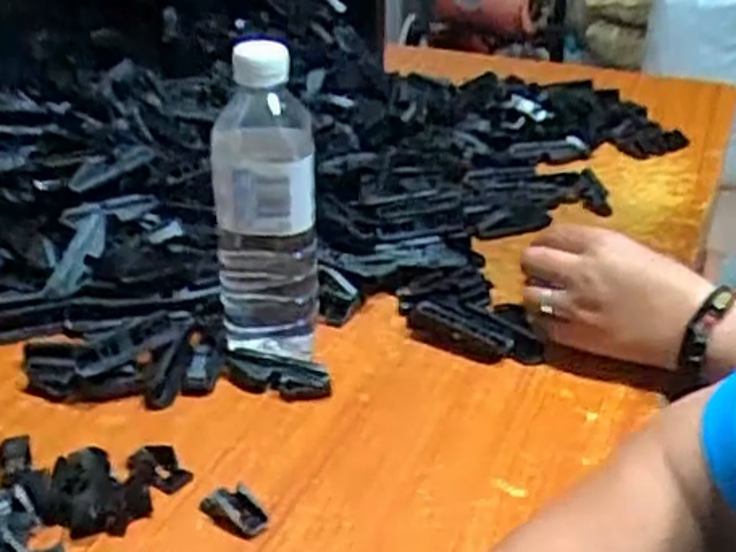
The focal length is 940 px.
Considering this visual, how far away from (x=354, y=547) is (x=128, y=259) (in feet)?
1.02

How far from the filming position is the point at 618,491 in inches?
13.34

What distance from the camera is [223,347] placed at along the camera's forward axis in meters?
0.64

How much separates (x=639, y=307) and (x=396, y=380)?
0.17 m

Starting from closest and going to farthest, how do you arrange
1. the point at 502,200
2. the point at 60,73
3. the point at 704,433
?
the point at 704,433 → the point at 502,200 → the point at 60,73

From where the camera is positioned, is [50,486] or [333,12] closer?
[50,486]

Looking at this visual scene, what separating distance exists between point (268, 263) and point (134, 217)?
164mm

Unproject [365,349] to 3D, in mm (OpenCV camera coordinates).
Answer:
(-2, 52, 665)

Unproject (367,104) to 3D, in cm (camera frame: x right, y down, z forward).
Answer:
(-0.1, -18.1, 99.0)

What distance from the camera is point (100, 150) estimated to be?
776 millimetres

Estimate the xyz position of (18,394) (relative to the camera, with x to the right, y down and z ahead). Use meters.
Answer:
(-0.229, 0.078, 0.625)

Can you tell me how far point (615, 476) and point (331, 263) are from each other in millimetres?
394

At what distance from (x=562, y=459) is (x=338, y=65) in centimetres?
65.5

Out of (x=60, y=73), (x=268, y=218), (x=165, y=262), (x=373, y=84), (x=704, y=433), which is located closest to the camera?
(x=704, y=433)

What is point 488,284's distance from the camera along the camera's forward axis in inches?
29.04

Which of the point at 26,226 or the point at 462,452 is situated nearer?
the point at 462,452

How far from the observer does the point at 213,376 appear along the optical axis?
62.4cm

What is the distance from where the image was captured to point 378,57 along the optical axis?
3.877ft

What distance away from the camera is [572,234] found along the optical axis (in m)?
0.63

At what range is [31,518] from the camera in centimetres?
50.7

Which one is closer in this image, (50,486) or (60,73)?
(50,486)

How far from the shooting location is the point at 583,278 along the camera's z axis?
0.61 m

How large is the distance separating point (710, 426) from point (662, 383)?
0.31m
